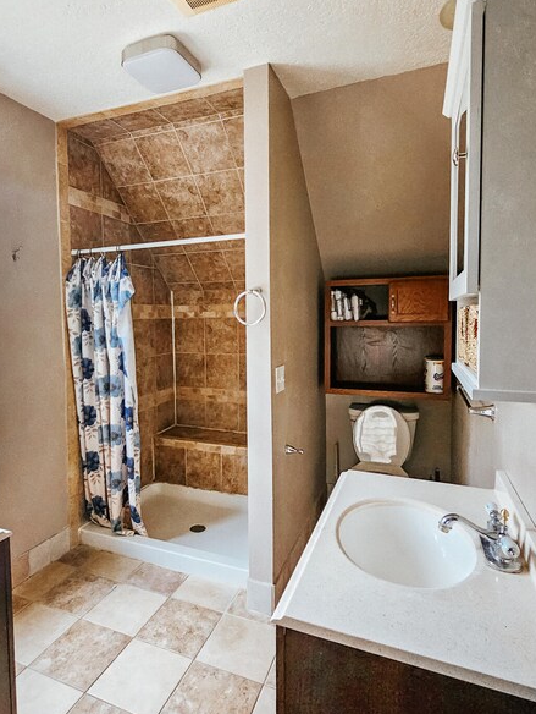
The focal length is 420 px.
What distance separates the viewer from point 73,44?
1.60m

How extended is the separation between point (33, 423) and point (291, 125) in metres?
2.09

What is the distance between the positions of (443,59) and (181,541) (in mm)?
2937

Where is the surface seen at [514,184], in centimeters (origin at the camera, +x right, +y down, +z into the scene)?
(44, -32, 79)

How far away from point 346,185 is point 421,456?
6.13 ft

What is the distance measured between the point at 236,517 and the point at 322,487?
67 cm

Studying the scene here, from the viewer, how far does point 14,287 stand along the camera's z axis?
6.64ft

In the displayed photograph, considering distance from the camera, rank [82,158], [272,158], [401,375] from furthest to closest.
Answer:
[401,375]
[82,158]
[272,158]

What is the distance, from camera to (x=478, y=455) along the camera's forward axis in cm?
196

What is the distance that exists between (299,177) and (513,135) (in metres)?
1.67

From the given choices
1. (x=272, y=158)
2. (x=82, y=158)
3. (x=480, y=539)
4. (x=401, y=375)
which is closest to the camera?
(x=480, y=539)

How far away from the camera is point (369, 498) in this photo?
1399 millimetres

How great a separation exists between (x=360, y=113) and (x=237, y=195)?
84 centimetres

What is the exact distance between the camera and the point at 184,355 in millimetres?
3556

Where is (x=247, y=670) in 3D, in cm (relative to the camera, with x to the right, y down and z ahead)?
(-9, 124, 171)

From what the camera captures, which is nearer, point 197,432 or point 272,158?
point 272,158

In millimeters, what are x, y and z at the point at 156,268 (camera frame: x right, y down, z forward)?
(-909, -719, 3274)

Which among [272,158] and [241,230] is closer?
[272,158]

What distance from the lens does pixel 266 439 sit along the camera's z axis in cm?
197

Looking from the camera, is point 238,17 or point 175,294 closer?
point 238,17

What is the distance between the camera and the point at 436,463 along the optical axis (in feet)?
9.86

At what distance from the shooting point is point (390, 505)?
1.40 metres

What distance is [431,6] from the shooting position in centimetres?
151
